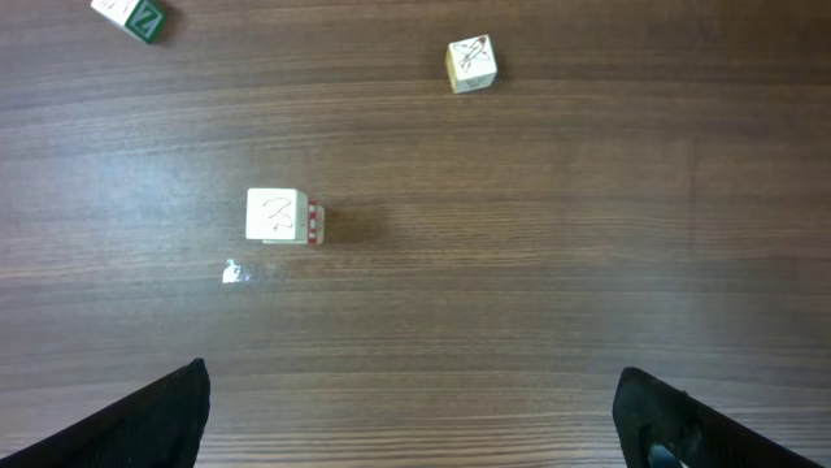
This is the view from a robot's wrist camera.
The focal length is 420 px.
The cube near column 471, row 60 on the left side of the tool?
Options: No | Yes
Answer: No
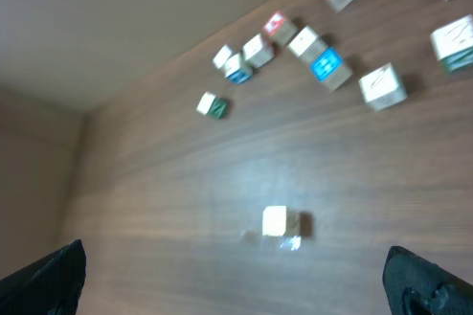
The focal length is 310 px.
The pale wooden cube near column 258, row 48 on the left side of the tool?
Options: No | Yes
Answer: No
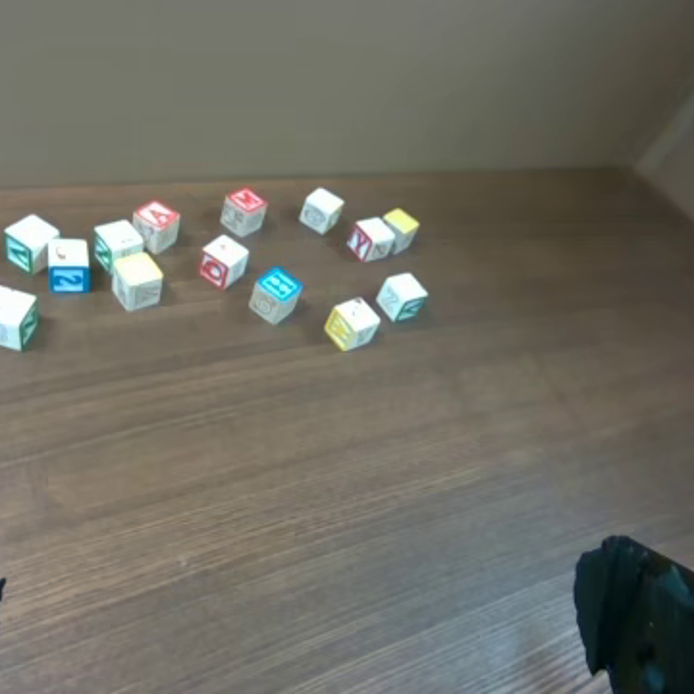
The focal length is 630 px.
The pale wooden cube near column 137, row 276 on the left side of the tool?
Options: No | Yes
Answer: Yes
